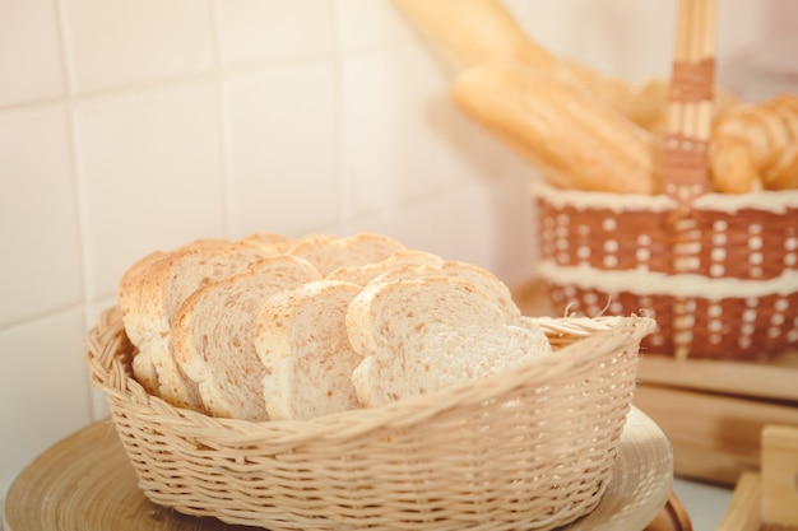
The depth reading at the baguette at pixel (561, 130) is 4.1 ft.
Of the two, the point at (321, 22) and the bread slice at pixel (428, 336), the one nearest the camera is the bread slice at pixel (428, 336).
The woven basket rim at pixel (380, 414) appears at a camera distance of 2.8 ft.
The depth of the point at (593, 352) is 2.9 ft.
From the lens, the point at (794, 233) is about 4.1 ft away.
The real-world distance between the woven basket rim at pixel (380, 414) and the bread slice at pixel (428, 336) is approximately 0.3 ft.
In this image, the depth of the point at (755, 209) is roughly 4.0 ft.
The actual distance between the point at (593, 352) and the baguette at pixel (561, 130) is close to 1.3 ft.
